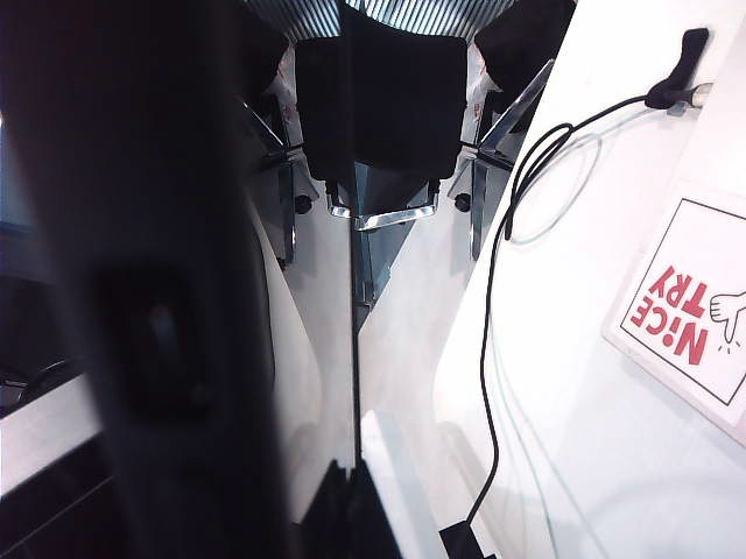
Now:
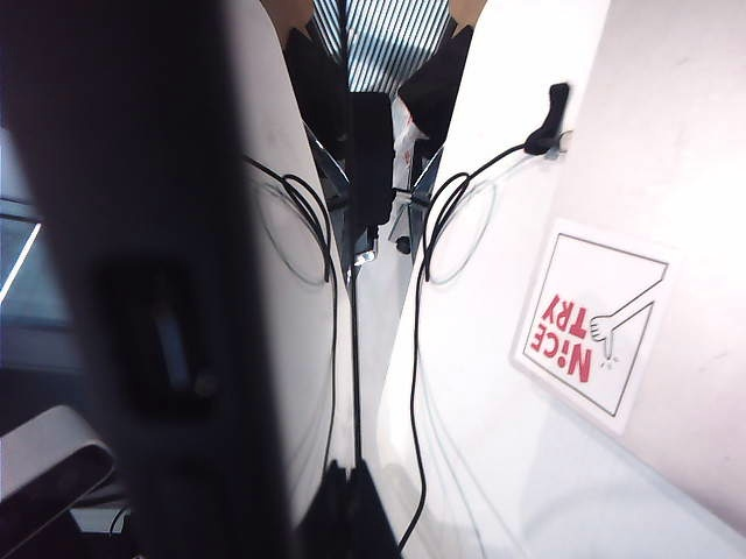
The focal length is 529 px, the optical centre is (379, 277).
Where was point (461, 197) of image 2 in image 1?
[557, 151]
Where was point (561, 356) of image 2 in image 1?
[668, 334]
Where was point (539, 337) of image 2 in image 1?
[642, 311]
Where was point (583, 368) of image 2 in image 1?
[695, 350]
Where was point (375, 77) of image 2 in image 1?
[452, 20]
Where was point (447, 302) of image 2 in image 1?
[529, 263]
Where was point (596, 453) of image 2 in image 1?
[693, 440]
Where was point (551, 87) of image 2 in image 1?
[686, 33]
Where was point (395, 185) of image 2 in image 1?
[462, 138]
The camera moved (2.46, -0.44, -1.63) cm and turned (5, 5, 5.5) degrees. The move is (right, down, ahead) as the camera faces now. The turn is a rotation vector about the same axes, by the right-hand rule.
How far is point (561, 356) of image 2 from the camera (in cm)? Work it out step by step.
Same point in image 1: (668, 334)
Lens distortion: small
Without the rotation = (668, 334) rotated by (-5, -5, -5.5) degrees = (619, 353)
Parallax in x = 619 - 561 = 58 px
Pixels from centre = 619 - 379 = 240 px
Depth = (focal length × move right - pixels from centre × move ahead) / parallax = (529 × 2.46 - 240 × (-1.63)) / 58 = (1301.34 - (-391.2)) / 58 = 1692.54 / 58 = 29.2 cm
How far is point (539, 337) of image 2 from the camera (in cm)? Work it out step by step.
Same point in image 1: (642, 311)
Lens distortion: small
Without the rotation = (642, 311) rotated by (-5, -5, -5.5) degrees = (592, 333)
Parallax in x = 592 - 539 = 53 px
Pixels from centre = 592 - 379 = 213 px
Depth = (focal length × move right - pixels from centre × move ahead) / parallax = (529 × 2.46 - 213 × (-1.63)) / 53 = (1301.34 - (-347.19)) / 53 = 1648.53 / 53 = 31.1 cm
